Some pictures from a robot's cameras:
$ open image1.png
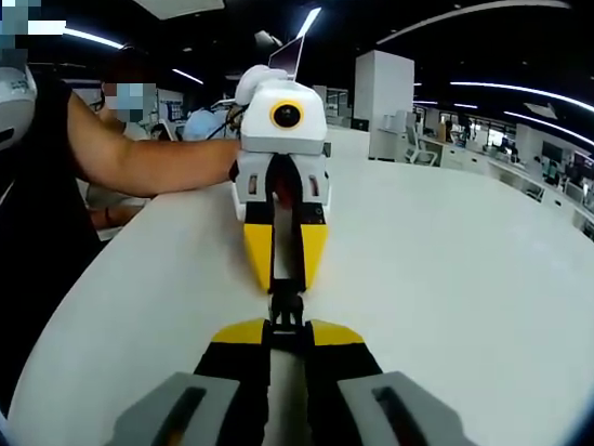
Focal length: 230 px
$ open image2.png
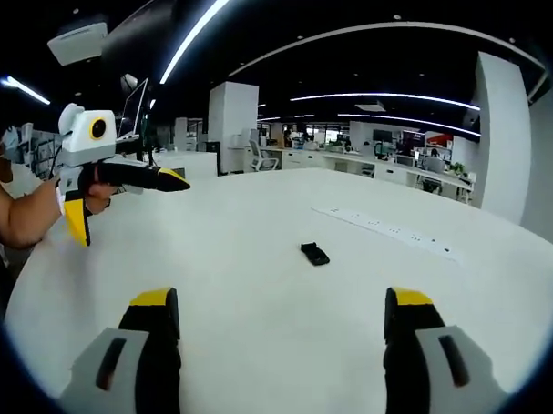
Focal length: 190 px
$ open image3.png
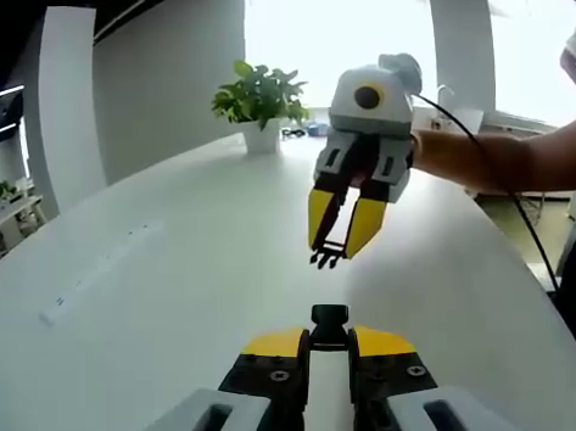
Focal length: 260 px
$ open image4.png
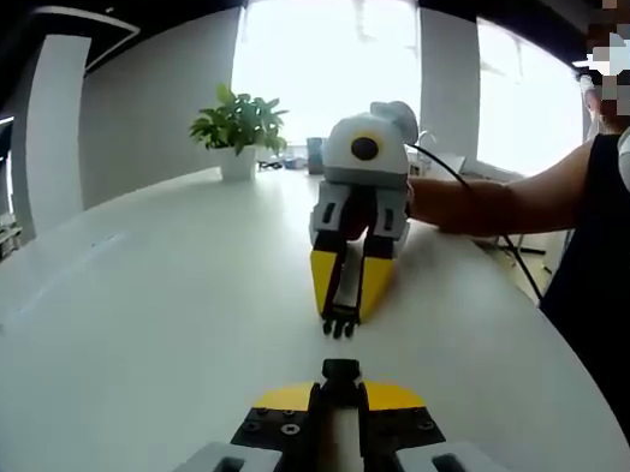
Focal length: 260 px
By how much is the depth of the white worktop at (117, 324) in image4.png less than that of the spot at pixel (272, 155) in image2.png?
3.428 meters
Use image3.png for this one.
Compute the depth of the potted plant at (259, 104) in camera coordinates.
about 0.834 meters
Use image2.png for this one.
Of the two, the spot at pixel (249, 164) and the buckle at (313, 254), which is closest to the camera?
the buckle at (313, 254)
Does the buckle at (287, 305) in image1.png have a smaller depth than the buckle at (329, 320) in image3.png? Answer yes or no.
no
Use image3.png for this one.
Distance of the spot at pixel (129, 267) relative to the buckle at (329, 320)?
about 0.317 meters
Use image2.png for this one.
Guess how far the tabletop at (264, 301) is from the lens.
about 0.151 meters
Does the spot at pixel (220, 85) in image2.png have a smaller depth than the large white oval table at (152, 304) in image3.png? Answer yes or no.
no
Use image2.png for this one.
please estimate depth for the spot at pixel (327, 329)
about 0.120 meters
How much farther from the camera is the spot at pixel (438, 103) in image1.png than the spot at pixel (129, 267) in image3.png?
4.304 meters
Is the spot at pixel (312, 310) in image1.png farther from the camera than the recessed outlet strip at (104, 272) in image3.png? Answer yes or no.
no
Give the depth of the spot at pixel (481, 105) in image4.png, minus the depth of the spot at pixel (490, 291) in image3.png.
1.672 meters
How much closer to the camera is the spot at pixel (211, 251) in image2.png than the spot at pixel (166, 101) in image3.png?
2.052 meters
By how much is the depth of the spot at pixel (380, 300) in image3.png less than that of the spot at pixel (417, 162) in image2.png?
2.950 meters
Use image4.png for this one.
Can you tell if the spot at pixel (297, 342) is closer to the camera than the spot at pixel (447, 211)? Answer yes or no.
yes
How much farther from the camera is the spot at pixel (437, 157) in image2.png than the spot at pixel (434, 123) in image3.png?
0.910 meters
